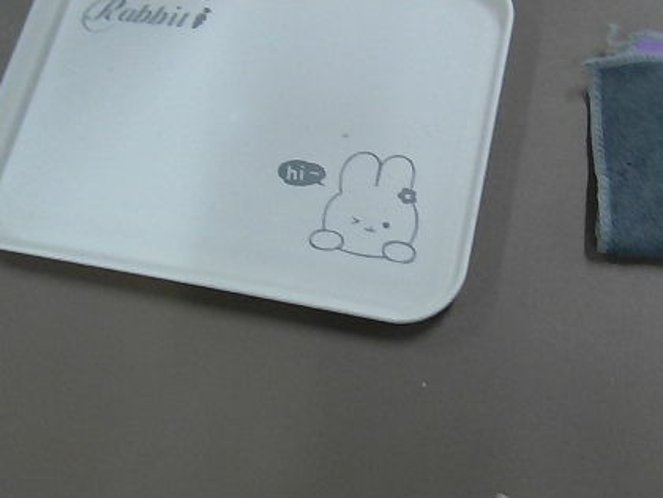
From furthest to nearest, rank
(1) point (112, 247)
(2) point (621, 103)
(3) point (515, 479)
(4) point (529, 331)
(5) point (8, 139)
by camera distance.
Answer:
1. (5) point (8, 139)
2. (1) point (112, 247)
3. (2) point (621, 103)
4. (4) point (529, 331)
5. (3) point (515, 479)

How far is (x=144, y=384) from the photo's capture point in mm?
397

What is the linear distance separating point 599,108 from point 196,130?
233 mm

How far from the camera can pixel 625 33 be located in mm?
422

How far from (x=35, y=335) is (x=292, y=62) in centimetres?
22.2

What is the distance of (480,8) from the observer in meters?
0.44

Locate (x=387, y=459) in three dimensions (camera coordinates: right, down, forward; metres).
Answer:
(0.028, 0.105, 0.361)

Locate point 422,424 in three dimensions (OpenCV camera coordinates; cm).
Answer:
(4.6, 8.9, 36.4)

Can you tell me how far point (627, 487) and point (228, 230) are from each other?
248mm

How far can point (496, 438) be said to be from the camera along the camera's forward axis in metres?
0.35

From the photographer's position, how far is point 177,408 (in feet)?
1.27

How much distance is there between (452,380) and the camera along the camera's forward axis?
14.52 inches

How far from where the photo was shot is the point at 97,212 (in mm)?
439

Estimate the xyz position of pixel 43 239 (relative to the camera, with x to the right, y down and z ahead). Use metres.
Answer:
(-0.172, -0.005, 0.438)

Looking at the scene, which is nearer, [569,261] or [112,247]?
[569,261]

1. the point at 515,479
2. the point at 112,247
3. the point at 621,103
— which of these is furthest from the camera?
the point at 112,247

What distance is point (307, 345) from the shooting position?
38.8cm

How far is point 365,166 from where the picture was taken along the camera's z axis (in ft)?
1.38

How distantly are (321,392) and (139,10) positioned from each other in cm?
28.2

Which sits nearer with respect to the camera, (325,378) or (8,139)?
(325,378)

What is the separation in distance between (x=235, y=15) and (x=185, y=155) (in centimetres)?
10.1

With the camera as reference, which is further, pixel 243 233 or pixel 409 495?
pixel 243 233

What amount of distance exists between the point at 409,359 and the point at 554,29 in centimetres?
21.3
